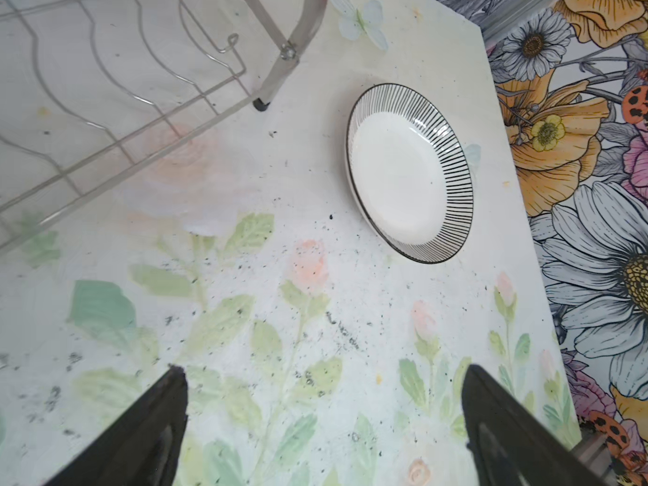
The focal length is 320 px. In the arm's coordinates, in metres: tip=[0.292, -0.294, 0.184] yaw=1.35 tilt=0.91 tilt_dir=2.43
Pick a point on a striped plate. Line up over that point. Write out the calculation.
Striped plate: pixel (410, 172)
Where the gripper would land: (206, 342)
Error right in the picture: about 0.233 m
Error up in the picture: about 0.182 m
Picture right, in the arm's axes = (cos(yaw), sin(yaw)) = (cos(1.35), sin(1.35)) = (0.219, 0.976)
Picture up, in the arm's axes = (-sin(yaw), cos(yaw)) = (-0.976, 0.219)
Move = error right * picture right + error up * picture up = 0.233 * (0.219, 0.976) + 0.182 * (-0.976, 0.219) = (-0.127, 0.267) m
Goal = tip + move = (0.292, -0.294) + (-0.127, 0.267) = (0.165, -0.027) m
Length of the move = sqrt((-0.127)^2 + 0.267^2) = 0.296 m
Lined up before moving (within 0.02 m)? 0.296 >= 0.02, so no
